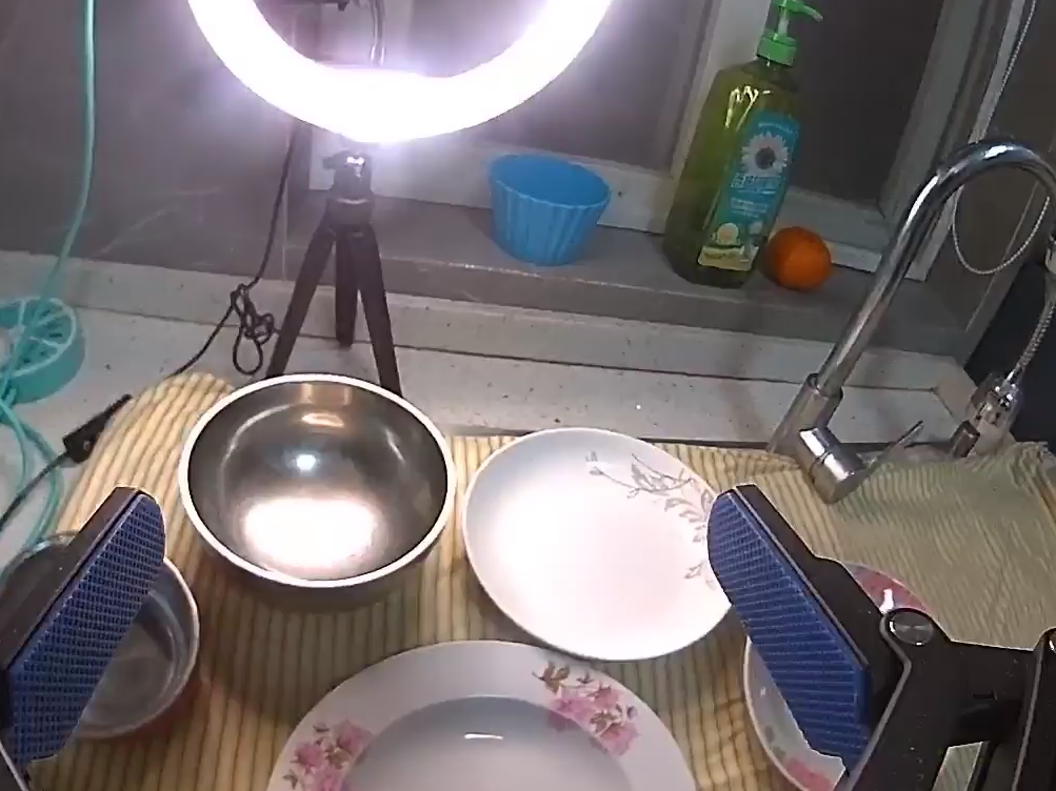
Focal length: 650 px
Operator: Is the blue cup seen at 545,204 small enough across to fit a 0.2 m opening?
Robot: yes
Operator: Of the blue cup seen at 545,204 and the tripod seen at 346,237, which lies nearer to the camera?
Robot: Of the two, the blue cup seen at 545,204 and the tripod seen at 346,237, the one nearest the camera is the tripod.
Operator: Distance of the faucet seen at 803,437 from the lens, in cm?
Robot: From the lens, the faucet seen at 803,437 is about 45.8 cm away.
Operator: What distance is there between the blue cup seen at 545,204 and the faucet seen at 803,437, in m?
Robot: The straight-line distance between the blue cup seen at 545,204 and the faucet seen at 803,437 is 0.290 m.
